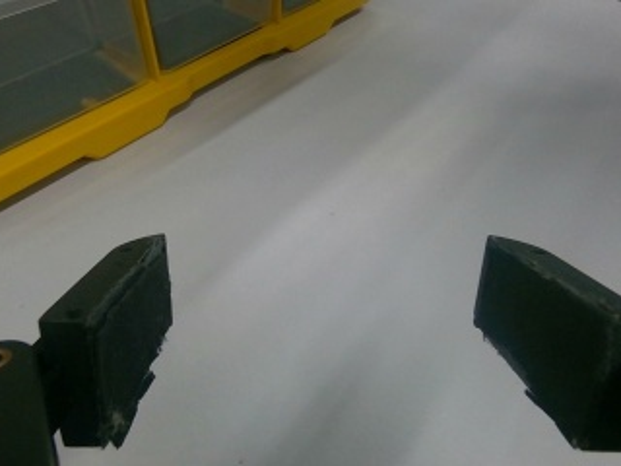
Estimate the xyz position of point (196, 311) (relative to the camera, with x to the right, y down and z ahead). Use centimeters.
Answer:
(-5.4, 3.7, 19.6)

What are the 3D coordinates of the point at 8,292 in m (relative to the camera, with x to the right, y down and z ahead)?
(-0.146, 0.029, 0.193)

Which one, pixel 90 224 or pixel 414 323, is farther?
pixel 90 224

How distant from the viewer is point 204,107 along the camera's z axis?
0.298 metres

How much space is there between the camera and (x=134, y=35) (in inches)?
9.69

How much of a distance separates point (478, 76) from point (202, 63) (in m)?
0.225

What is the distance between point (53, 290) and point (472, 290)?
8.18 inches

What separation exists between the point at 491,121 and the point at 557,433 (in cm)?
21.7

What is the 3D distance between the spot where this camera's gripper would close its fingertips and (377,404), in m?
0.094

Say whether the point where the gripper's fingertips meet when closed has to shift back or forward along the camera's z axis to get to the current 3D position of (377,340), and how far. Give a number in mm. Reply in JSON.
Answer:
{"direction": "forward", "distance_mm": 82}

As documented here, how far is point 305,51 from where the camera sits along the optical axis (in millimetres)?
362

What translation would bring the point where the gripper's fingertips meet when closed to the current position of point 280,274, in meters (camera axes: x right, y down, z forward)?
(-0.019, 0.015, 0.101)

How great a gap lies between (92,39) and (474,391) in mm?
263

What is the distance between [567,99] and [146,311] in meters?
0.372

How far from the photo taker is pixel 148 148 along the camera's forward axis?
26.6 centimetres

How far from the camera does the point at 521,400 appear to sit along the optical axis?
0.184 meters

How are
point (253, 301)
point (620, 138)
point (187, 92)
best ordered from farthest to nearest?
point (620, 138), point (187, 92), point (253, 301)

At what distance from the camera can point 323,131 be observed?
291 mm

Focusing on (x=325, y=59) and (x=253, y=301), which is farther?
(x=325, y=59)

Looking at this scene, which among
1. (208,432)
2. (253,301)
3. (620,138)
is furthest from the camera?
(620,138)

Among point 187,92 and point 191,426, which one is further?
point 187,92

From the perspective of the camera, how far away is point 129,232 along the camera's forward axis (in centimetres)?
22.2

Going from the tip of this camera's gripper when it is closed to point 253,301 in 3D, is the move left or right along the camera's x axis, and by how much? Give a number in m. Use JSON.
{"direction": "left", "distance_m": 0.032}

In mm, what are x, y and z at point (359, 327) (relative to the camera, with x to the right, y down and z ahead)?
(23, 44, 199)

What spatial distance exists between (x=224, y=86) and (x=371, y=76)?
11.9 centimetres

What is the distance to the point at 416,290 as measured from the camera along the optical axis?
21.5cm

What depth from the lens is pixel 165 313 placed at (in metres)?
0.092
